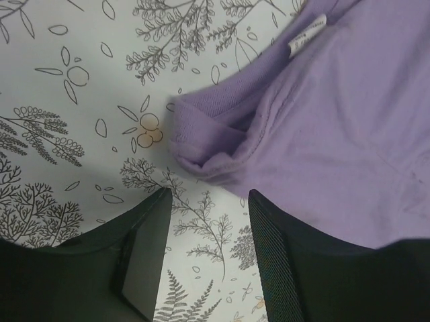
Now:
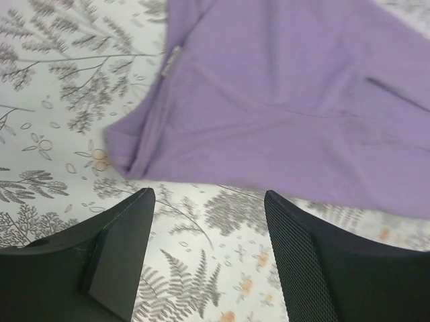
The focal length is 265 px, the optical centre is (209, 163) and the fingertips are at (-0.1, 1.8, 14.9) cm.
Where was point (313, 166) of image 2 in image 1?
[361, 221]
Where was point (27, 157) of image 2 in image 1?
[39, 85]
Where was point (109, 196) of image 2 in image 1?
[137, 185]
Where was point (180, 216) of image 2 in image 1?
[208, 235]
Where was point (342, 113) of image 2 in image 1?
[413, 174]
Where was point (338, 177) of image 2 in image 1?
[373, 238]
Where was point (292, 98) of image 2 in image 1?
[384, 141]
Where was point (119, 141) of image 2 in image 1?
[196, 122]
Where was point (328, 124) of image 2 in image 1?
[397, 181]
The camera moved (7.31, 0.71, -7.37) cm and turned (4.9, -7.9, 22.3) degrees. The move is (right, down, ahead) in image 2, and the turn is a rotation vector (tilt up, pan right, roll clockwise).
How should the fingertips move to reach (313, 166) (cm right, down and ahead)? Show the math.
Match in image 1: (361, 221)
Lens distortion: small
Without the rotation = (361, 221) rotated by (-4.9, 7.9, -22.3) degrees = (433, 174)
Parallax in x = 433 − 313 = 120 px
Pixels from centre = 433 − 209 = 224 px
Depth = (focal length × move right − pixels from centre × move ahead) ÷ parallax = (265 × 7.31 − 224 × (-7.37)) ÷ 120 = (1937.15 − (-1650.88)) ÷ 120 = 3588.03 ÷ 120 = 29.9 cm
Right of the camera = (x − centre x) × depth ÷ focal length = (313 − 209) × 29.9 ÷ 265 = 11.7 cm
Down from the camera = (y − centre y) × depth ÷ focal length = (166 − 163) × 29.9 ÷ 265 = 0.3 cm
Offset = (right, down, depth) − fingertips = (11.7, 0.3, 29.9) − (-0.1, 1.8, 14.9) = (11.8, -1.5, 15.0) cm
Between the fingers? no
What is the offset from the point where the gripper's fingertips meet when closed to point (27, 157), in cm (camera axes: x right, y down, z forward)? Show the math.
Match in image 1: (39, 85)
Lens distortion: small
Without the rotation = (39, 85) rotated by (-4.9, 7.9, -22.3) degrees = (77, 171)
Parallax in x = 77 − 27 = 50 px
Pixels from centre = 77 − 209 = -132 px
Depth = (focal length × move right − pixels from centre × move ahead) ÷ parallax = (265 × 7.31 − (-132) × (-7.37)) ÷ 50 = (1937.15 − 972.84) ÷ 50 = 964.31 ÷ 50 = 19.3 cm
Right of the camera ≈ -13.5 cm
Down from the camera ≈ -0.4 cm
Offset = (right, down, depth) − fingertips = (-13.5, -0.4, 19.3) − (-0.1, 1.8, 14.9) = (-13.4, -2.2, 4.4) cm
Between the fingers? no
